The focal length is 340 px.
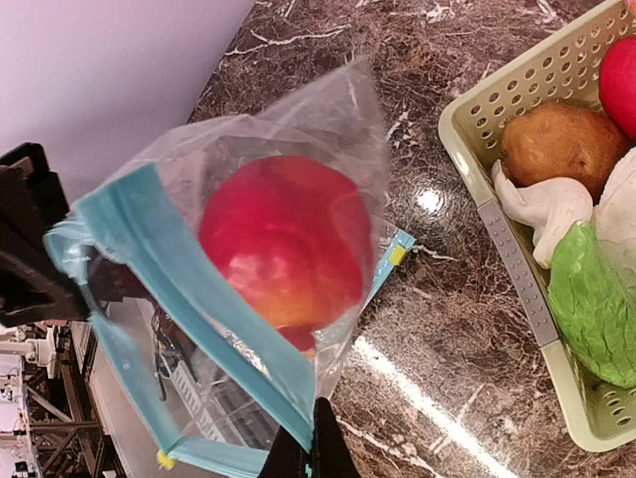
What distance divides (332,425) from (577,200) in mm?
151

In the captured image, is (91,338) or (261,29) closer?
(261,29)

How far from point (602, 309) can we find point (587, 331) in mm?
12

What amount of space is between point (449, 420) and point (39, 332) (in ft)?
4.694

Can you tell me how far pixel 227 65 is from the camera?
20.96 inches

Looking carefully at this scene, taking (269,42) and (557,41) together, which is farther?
(269,42)

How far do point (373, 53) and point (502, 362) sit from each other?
12.80 inches

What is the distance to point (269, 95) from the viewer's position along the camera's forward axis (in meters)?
0.434

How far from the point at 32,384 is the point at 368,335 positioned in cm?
414.5

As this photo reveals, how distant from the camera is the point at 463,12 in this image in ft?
0.894

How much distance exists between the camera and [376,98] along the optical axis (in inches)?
12.72

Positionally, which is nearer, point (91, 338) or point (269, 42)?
point (269, 42)

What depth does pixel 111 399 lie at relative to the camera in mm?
615

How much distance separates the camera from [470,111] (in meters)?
0.185

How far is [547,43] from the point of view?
147 millimetres

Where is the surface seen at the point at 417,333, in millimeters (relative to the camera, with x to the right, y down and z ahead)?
(79, 75, 257)

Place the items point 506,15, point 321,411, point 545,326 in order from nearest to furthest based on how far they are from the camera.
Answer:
point 321,411 < point 545,326 < point 506,15

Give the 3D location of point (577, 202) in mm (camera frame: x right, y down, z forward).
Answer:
(126, -18, 133)

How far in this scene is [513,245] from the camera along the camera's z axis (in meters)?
0.151

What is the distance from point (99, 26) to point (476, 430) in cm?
73.3

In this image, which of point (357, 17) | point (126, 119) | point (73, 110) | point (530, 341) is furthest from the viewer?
point (126, 119)

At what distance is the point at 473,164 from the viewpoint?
17.1cm

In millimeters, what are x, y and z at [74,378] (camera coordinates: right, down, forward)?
(-2752, 1588, 2961)
